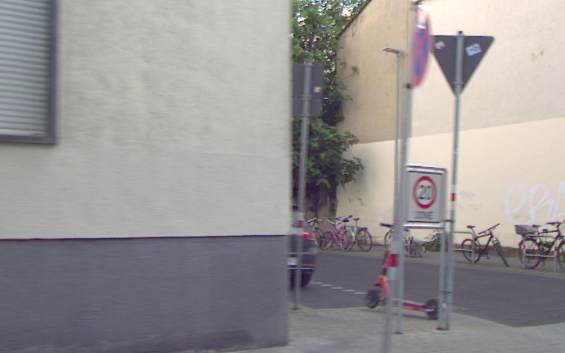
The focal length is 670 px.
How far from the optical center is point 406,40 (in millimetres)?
5124

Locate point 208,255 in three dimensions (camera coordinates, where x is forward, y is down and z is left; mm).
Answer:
(6562, 751, 739)

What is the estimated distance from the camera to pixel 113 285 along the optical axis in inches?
237

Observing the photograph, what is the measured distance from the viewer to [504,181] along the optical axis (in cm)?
1899

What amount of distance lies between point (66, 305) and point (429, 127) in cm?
1719

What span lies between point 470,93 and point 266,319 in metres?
14.9

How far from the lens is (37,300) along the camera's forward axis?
5.69 metres

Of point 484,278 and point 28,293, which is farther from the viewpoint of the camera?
point 484,278

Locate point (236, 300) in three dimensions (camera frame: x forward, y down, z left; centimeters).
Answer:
(669, 120, 46)

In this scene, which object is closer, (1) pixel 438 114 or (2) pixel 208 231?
(2) pixel 208 231

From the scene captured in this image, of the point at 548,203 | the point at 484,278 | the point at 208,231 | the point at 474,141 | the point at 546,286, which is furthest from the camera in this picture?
the point at 474,141

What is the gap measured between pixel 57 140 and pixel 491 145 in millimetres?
15744

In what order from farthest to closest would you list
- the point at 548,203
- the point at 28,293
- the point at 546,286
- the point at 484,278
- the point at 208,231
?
the point at 548,203, the point at 484,278, the point at 546,286, the point at 208,231, the point at 28,293

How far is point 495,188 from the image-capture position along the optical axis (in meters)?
19.3

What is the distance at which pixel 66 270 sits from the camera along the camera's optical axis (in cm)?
577

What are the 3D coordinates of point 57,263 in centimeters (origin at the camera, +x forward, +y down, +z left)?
(575, 73, 196)

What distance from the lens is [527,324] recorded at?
866cm

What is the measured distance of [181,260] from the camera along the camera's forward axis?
6.40 m

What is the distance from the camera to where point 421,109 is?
858 inches

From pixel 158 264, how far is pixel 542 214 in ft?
46.3

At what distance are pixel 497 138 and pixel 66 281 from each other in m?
15.7

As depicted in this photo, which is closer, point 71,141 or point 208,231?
point 71,141

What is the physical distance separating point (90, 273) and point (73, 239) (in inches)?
13.2
